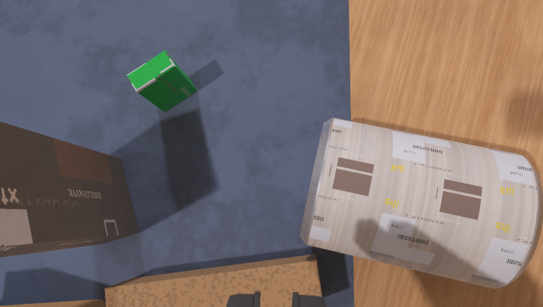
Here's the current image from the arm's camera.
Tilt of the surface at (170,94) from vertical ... 0°
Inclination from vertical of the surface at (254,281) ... 90°
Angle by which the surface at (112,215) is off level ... 90°
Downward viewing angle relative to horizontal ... 80°
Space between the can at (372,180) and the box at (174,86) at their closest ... 9 cm
